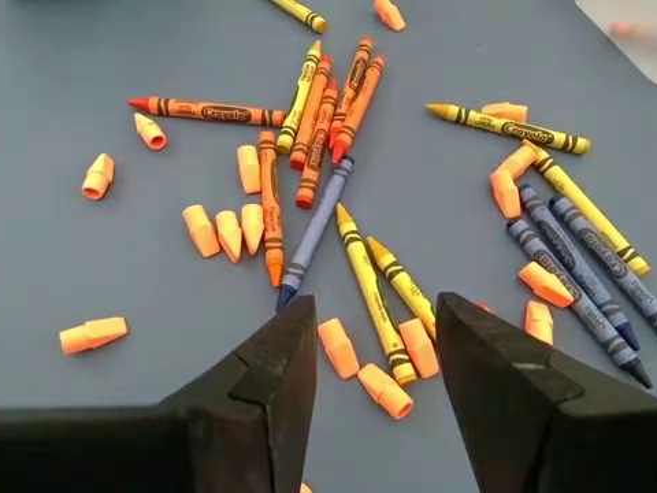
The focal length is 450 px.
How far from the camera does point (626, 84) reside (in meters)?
0.278

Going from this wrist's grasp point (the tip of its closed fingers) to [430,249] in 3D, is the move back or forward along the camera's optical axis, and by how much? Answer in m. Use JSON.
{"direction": "forward", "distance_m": 0.110}

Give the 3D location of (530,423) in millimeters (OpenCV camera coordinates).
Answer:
(30, 27, 66)

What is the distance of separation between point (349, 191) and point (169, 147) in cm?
10.4

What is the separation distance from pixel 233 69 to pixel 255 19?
5.1cm

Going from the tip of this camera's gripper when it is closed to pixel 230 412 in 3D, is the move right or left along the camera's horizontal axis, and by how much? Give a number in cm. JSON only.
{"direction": "left", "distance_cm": 2.3}

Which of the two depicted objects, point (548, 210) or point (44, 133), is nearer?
point (548, 210)

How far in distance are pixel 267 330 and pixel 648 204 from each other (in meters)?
0.238

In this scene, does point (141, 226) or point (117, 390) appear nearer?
point (117, 390)

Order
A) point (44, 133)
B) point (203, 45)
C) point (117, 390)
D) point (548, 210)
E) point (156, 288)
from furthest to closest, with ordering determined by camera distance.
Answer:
point (203, 45) → point (44, 133) → point (548, 210) → point (156, 288) → point (117, 390)

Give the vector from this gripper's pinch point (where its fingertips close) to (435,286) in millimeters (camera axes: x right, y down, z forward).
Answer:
(39, 1, 100)

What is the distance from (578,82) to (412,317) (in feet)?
0.646

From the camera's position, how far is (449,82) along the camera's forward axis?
10.87 inches

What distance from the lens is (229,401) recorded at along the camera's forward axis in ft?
0.193

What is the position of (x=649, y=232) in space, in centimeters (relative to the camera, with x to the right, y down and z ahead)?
(16.5, -0.7, 22.5)

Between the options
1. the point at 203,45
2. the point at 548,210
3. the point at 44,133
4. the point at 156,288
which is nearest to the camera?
the point at 156,288

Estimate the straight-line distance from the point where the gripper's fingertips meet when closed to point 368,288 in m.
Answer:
0.094

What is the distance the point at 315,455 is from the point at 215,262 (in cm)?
9.8

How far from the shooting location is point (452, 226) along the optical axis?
8.88 inches

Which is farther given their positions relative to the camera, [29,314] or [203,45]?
[203,45]

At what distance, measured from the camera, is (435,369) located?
18.9 centimetres

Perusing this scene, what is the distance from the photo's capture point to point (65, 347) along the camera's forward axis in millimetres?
185

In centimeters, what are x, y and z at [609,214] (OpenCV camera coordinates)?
(14.7, -1.7, 23.0)

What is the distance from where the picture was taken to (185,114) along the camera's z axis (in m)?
0.256

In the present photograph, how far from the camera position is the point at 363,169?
242 mm

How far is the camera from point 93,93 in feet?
0.882

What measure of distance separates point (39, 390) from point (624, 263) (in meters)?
0.269
